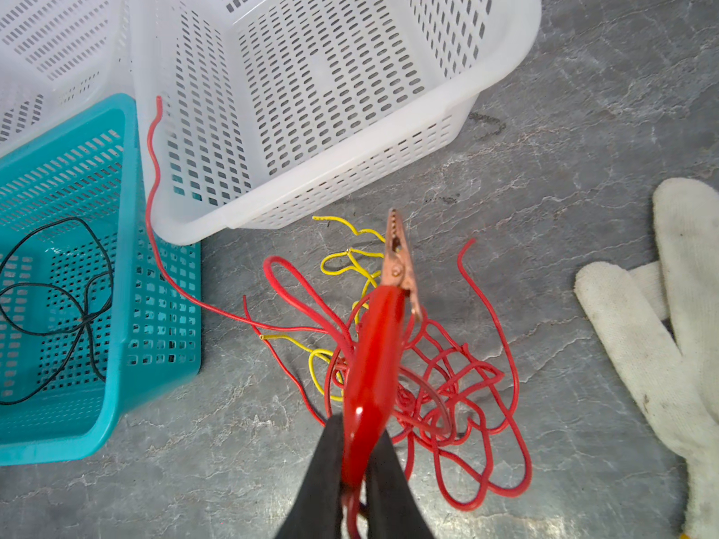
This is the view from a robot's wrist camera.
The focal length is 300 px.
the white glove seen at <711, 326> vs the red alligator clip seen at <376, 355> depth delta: 10 cm
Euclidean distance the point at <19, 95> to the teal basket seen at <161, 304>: 51 cm
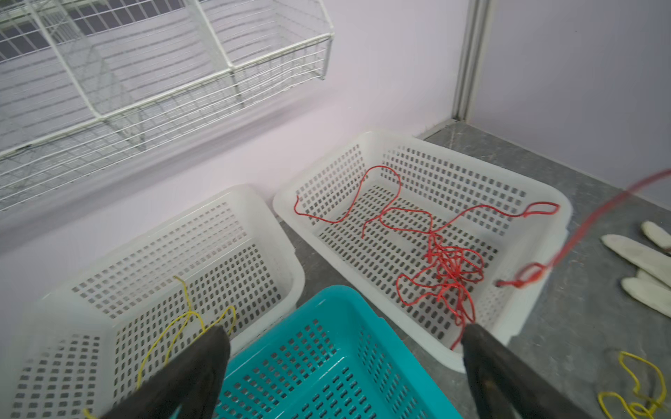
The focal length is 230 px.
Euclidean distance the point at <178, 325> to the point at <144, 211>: 19 cm
